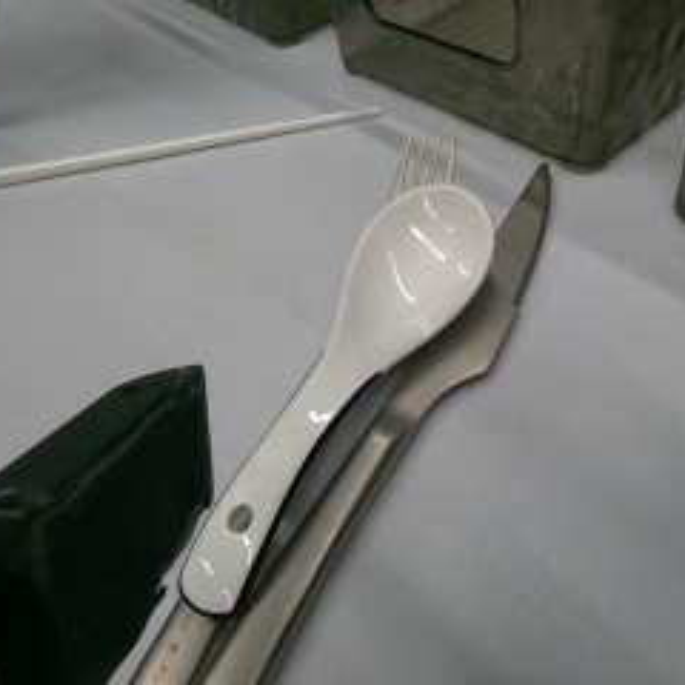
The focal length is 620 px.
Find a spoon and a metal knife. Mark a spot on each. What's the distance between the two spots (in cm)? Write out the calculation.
Spoon: at (423, 249), depth ≈ 18.8 cm
Metal knife: at (455, 361), depth ≈ 17.9 cm
Difference in the image plane ≈ 3.5 cm
Depth difference = 18.8 − 17.9 = 0.9 cm
Distance = √(difference in the image plane² + depth difference²) = √(3.5² + 0.9²) = 3.6 cm
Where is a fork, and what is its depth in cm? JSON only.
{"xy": [192, 635], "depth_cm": 13.6}
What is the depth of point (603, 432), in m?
0.16
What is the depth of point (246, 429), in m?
0.17
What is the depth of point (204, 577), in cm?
13.3
